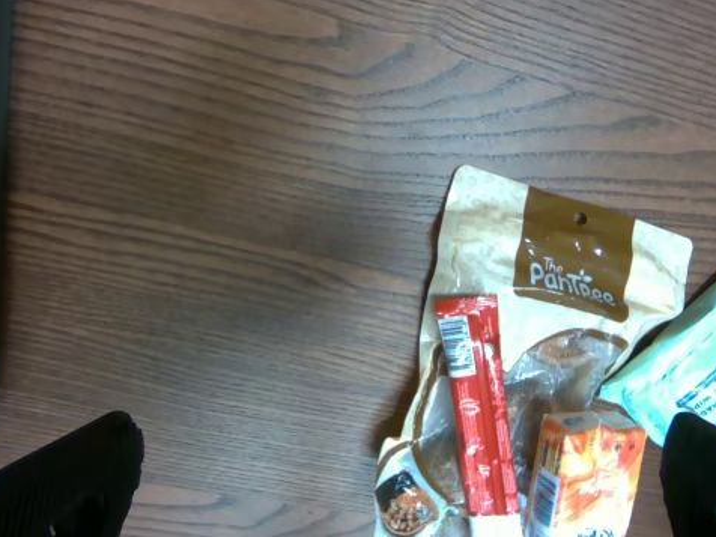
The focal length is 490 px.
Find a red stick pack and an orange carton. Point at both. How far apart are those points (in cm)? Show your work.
Red stick pack: at (468, 316), depth ≈ 25.9 cm
Orange carton: at (591, 439), depth ≈ 24.7 cm
Offset in the image plane ≈ 8.7 cm
Depth offset = 25.9 - 24.7 = 1.2 cm
Total distance = √(offset in the image plane² + depth offset²) = √(8.7² + 1.2²) = 8.8 cm
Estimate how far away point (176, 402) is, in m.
0.282
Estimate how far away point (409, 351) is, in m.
0.291
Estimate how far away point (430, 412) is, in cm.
27.5
